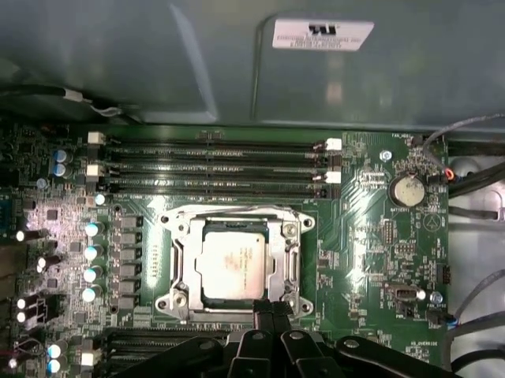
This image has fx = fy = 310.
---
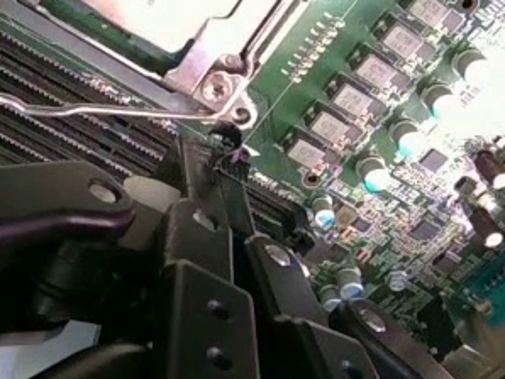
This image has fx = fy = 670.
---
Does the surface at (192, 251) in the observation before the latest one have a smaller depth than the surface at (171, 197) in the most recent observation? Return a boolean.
False

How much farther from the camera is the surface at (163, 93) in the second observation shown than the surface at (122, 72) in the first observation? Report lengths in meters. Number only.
0.058

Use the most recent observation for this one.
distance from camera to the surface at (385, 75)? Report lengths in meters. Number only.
0.195

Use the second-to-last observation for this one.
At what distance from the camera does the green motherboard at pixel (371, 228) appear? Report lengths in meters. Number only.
0.208

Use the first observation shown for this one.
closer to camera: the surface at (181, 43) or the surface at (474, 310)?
surface at (181, 43)

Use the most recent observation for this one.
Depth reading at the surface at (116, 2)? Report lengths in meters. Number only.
0.176

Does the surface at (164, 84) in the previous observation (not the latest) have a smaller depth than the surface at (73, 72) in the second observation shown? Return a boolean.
True

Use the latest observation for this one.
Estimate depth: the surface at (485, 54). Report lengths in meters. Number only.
0.201

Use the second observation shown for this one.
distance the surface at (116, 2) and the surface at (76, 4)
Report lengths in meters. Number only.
0.013

